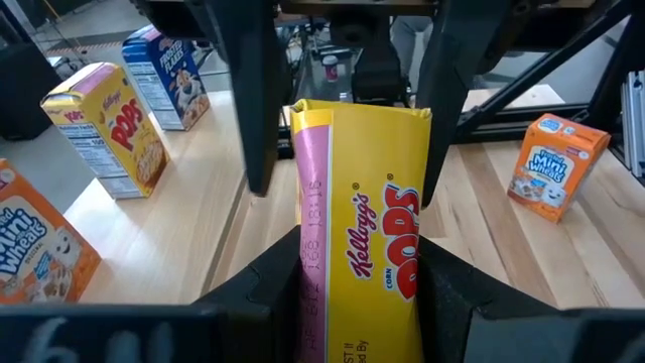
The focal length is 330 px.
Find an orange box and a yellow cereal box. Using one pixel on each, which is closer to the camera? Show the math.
Orange box: at (562, 145), depth: about 37.9 cm
Yellow cereal box: at (93, 106), depth: about 29.2 cm
Compare the depths: 29.2 < 37.9
Closer to the camera: yellow cereal box
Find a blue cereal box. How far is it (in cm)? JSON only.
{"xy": [157, 55], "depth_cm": 38.7}
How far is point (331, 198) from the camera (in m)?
0.076
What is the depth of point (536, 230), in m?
0.433
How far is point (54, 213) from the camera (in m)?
0.256
